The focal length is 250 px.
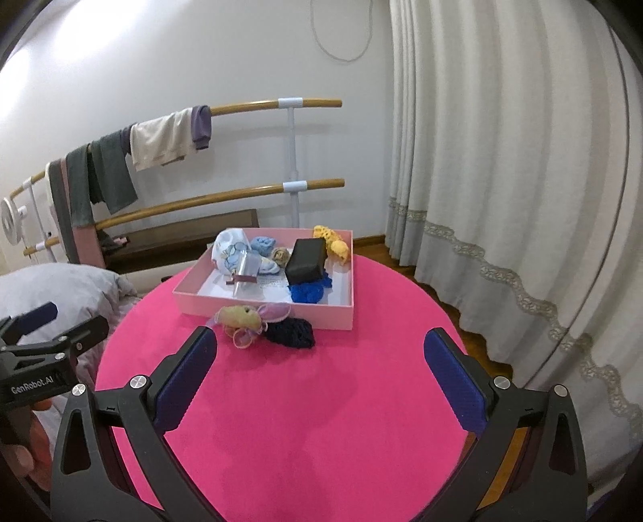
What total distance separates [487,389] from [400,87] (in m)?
1.71

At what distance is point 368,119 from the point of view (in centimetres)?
154.3

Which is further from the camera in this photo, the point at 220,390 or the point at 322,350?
the point at 322,350

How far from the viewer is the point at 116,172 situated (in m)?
0.95

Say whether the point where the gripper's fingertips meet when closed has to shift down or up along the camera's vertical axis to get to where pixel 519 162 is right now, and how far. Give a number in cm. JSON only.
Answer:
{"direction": "up", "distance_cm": 41.8}

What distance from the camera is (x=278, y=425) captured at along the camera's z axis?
0.23 m

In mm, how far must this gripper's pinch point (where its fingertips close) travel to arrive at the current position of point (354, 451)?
182

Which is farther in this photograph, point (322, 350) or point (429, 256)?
point (429, 256)

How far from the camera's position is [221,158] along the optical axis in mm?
1413

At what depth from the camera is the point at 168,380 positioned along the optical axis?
0.225 feet

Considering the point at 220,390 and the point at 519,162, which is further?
the point at 519,162

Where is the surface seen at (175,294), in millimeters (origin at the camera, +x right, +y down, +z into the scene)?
(-232, 57, 351)

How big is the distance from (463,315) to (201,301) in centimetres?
129.8

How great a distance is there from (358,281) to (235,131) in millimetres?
1368

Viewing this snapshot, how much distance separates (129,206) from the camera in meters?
1.32

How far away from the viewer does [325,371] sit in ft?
0.96

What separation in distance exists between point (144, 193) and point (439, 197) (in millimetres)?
1860

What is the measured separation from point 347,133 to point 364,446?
174.5 cm

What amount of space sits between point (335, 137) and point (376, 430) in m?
1.70

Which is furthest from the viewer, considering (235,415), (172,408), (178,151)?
(178,151)

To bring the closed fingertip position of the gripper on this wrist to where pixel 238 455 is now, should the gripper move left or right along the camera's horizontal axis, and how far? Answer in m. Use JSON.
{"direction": "left", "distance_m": 0.086}

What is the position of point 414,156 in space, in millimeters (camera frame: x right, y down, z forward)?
(569, -611, 1311)

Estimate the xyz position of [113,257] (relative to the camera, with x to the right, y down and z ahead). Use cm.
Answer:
(-126.5, -1.0, 114.2)

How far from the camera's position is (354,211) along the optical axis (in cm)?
193.1

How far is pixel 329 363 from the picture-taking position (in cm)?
30.3

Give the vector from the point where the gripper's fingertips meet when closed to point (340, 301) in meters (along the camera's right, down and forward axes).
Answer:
(0.034, 0.034, 0.275)

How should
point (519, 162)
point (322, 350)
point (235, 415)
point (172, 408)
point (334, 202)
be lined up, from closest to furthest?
1. point (172, 408)
2. point (235, 415)
3. point (322, 350)
4. point (519, 162)
5. point (334, 202)
